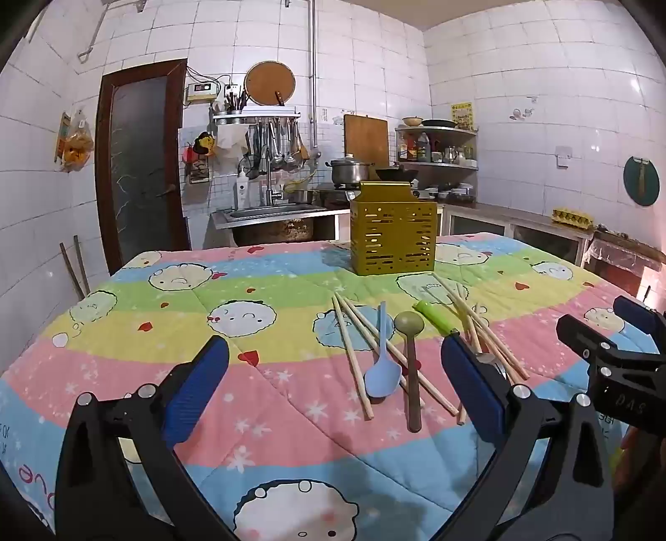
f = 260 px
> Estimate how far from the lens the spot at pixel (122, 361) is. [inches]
8.0
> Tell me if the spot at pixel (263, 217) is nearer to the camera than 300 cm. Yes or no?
yes
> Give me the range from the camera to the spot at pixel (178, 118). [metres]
1.214
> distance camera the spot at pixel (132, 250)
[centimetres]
134.2
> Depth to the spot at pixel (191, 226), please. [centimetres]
149.1
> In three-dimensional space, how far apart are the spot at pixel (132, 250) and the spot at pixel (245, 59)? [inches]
59.6
